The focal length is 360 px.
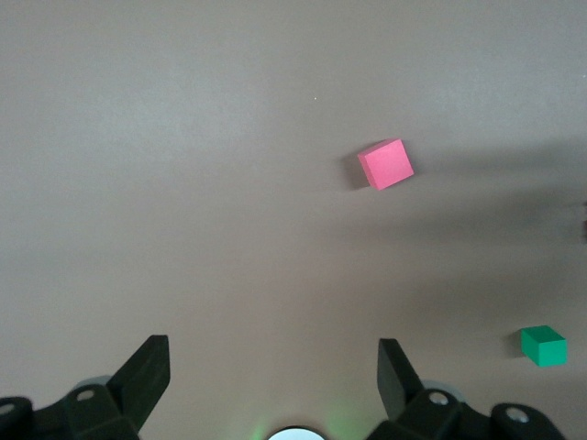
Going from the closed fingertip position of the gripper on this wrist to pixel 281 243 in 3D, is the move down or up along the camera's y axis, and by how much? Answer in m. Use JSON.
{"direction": "up", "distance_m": 0.028}

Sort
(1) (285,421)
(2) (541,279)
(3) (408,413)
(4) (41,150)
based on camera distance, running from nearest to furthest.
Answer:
(3) (408,413), (4) (41,150), (2) (541,279), (1) (285,421)

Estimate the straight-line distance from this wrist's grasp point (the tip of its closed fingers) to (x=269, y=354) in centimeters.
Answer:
54.6

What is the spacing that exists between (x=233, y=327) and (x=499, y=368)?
522mm

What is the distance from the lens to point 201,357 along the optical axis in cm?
67.7

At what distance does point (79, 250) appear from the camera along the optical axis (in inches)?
24.69

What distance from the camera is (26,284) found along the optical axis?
2.101 feet

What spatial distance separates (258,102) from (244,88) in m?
0.030

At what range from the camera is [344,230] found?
0.623 meters

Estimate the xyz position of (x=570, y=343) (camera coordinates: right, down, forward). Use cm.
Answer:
(52.7, 22.9, 67.6)

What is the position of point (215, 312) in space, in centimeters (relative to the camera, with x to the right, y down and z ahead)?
(-14.8, 16.3, 65.6)

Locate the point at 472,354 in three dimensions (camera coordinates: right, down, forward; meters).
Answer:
(0.340, 0.252, 0.680)

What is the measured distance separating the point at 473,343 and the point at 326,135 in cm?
48.1

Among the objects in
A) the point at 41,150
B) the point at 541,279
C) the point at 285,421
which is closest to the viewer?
the point at 41,150

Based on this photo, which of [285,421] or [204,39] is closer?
[204,39]

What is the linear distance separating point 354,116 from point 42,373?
0.754 metres

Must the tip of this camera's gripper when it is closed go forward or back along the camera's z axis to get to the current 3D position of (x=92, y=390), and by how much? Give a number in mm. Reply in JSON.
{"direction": "back", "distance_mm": 41}

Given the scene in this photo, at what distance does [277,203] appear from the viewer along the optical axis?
0.611m

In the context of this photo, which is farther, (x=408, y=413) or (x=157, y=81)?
(x=157, y=81)

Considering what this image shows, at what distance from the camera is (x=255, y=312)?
0.656 metres

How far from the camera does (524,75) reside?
56.7 centimetres

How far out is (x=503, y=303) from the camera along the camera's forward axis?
657 mm

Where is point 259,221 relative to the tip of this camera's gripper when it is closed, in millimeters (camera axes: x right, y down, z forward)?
(-54, -67, 453)

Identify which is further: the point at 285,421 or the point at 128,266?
the point at 285,421

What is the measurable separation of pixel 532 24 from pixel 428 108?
0.198 metres

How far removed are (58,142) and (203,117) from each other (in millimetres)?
246

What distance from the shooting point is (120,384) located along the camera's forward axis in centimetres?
11.7
